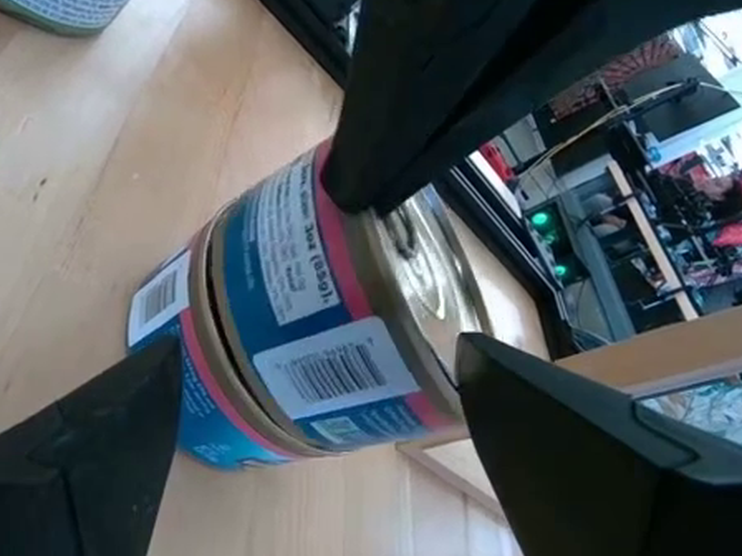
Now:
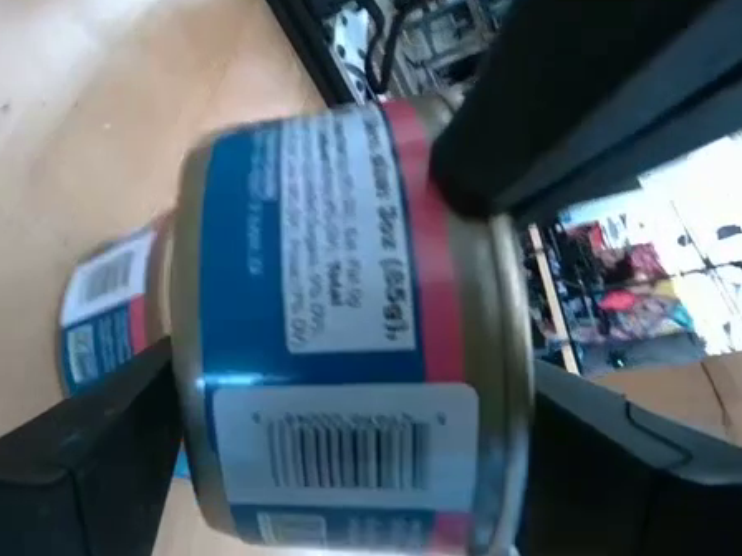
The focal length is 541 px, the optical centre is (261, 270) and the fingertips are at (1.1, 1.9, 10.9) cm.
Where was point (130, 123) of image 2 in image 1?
[158, 166]
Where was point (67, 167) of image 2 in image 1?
[104, 222]
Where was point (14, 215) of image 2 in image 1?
[63, 277]
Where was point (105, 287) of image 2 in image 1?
[158, 306]
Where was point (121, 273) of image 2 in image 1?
[169, 292]
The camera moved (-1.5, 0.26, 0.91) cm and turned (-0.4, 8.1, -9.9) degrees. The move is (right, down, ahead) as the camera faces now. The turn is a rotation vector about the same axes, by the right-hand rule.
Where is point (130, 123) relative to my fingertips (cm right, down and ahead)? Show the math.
In image 1: (158, 166)
Lens distortion: small
Corrected for the turn = (158, 166) rotated by (0.4, -8.1, 9.9) degrees = (97, 135)
Shift in x = 97 - 130 = -33 px
Pixels from centre = 97 - 261 = -164 px
Depth = (focal length * move right - pixels from centre * move ahead) / shift = (541 * (-1.5) - (-164) * 0.91) / (-33) = (-811.5 - (-149.24)) / (-33) = -662.26 / (-33) = 20.1 cm
Right of the camera = (x - centre x) * depth / focal length = (130 - 261) * 20.1 / 541 = -4.9 cm
Down from the camera = (y - centre y) * depth / focal length = (123 - 270) * 20.1 / 541 = -5.5 cm
From the fingertips = (right, down, depth) - fingertips = (-4.9, -5.5, 20.1) - (1.1, 1.9, 10.9) = (-6.0, -7.4, 9.2) cm
Would closing now pinch that exact spot? no
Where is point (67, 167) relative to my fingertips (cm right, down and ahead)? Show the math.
In image 1: (104, 222)
Lens distortion: small
Corrected for the turn = (104, 222) rotated by (0.4, -8.1, 9.9) degrees = (29, 181)
Shift in x = 29 - 67 = -38 px
Pixels from centre = 29 - 261 = -232 px
Depth = (focal length * move right - pixels from centre * move ahead) / shift = (541 * (-1.5) - (-232) * 0.91) / (-38) = (-811.5 - (-211.12)) / (-38) = -600.38 / (-38) = 15.8 cm
Right of the camera = (x - centre x) * depth / focal length = (67 - 261) * 15.8 / 541 = -5.7 cm
Down from the camera = (y - centre y) * depth / focal length = (167 - 270) * 15.8 / 541 = -3.0 cm
From the fingertips = (right, down, depth) - fingertips = (-5.7, -3.0, 15.8) - (1.1, 1.9, 10.9) = (-6.8, -4.9, 4.9) cm
Would closing now pinch that exact spot? no
